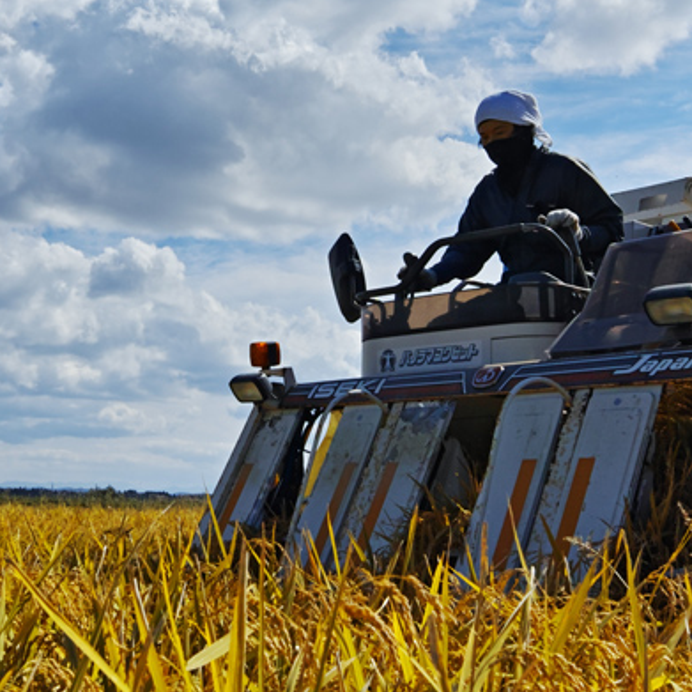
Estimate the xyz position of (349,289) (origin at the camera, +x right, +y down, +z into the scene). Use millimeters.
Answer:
(22, -299, 6484)

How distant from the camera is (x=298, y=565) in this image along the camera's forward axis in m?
2.54

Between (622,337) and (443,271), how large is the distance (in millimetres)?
1529

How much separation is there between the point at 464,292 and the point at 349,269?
76 centimetres

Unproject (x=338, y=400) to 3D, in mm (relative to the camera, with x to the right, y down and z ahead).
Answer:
(-27, 239, 5445)

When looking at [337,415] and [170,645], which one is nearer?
[170,645]

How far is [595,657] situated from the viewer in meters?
2.16

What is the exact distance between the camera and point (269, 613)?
2.41 meters

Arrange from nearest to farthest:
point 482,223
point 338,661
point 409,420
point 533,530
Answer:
point 338,661
point 533,530
point 409,420
point 482,223

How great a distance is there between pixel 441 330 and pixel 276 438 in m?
0.94

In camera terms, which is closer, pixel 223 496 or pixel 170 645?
pixel 170 645

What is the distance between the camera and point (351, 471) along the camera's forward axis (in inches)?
202

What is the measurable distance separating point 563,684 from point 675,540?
2538 millimetres

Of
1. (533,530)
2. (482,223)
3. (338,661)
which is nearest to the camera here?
(338,661)

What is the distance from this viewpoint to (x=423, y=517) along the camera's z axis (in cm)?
469

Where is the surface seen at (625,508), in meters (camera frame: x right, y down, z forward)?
(0.94, 0.54, 4.11)

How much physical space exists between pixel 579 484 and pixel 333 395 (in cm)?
157

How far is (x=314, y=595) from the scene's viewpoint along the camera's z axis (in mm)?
2782

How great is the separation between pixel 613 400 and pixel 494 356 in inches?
50.8

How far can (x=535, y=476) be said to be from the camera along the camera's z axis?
439 centimetres

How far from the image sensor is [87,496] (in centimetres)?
1614

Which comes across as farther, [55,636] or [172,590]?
[172,590]

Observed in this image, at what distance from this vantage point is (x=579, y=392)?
14.9 ft
